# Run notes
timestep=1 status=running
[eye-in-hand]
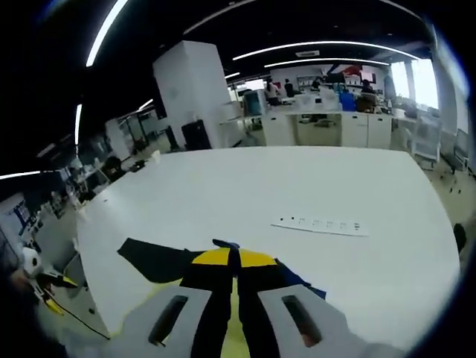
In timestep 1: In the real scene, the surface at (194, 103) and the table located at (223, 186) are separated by 2.436 metres, point to point.
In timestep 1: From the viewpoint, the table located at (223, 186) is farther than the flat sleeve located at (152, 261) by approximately 0.296 metres.
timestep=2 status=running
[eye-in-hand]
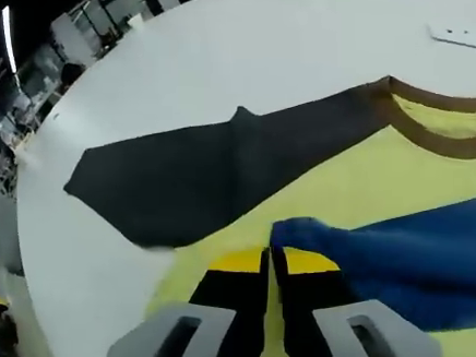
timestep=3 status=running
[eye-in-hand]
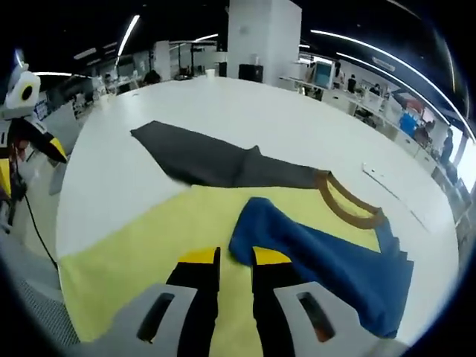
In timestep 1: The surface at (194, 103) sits 2.553 metres from the camera.
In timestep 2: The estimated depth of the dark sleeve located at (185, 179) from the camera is 0.201 metres.
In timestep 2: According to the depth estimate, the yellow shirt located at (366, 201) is 0.126 metres from the camera.
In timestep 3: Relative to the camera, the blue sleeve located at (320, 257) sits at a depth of 0.132 metres.
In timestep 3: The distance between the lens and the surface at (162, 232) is 0.158 metres.
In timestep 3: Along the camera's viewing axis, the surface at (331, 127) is 0.443 metres out.
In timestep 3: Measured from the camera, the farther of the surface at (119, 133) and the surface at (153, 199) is the surface at (119, 133).
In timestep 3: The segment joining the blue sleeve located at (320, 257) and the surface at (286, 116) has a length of 0.442 metres.
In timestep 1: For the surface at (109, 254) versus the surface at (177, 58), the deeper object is the surface at (177, 58).
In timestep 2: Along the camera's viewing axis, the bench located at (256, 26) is 0.339 metres out.
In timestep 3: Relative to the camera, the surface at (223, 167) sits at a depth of 0.247 metres.
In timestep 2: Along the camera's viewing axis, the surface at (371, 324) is 0.048 metres out.
